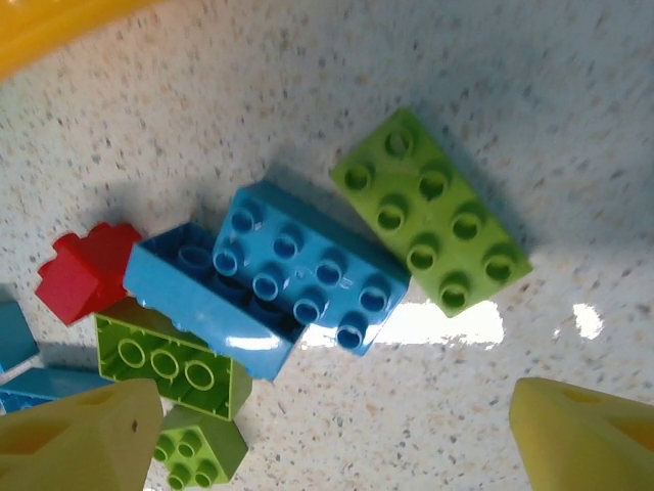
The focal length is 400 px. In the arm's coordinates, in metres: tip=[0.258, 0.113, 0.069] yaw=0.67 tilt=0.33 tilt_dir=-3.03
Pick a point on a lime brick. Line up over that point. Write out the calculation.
Lime brick: pixel (429, 210)
Where the gripper would land: (367, 323)
Offset right in the picture: about 0.017 m
Offset up in the picture: about 0.036 m
Picture right, in the arm's axes = (cos(yaw), sin(yaw)) = (cos(0.67), sin(0.67)) = (0.784, 0.621)
Picture up, in the arm's axes = (-sin(yaw), cos(yaw)) = (-0.621, 0.784)
Move = offset right * picture right + offset up * picture up = 0.017 * (0.784, 0.621) + 0.036 * (-0.621, 0.784) = (-0.009, 0.039) m
Goal = tip + move = (0.258, 0.113) + (-0.009, 0.039) = (0.249, 0.152) m
Length of the move = sqrt((-0.009)^2 + 0.039^2) = 0.040 m
Already lined up (within 0.02 m)? 0.040 >= 0.02, so no
